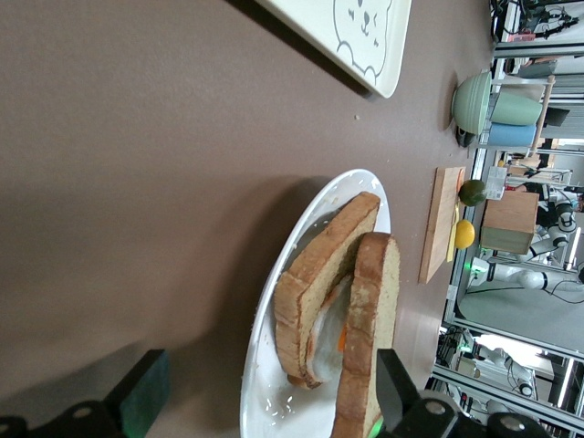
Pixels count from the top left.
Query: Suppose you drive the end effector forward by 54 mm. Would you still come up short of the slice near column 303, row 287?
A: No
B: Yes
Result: A
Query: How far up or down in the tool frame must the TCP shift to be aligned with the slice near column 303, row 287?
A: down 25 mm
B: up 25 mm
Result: B
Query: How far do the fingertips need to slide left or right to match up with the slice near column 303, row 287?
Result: Right 15 mm
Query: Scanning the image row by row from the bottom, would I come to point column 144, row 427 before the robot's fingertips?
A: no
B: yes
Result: B
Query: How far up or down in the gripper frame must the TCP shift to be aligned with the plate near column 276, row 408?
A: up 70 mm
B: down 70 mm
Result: B
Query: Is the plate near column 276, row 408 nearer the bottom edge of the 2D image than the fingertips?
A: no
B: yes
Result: B
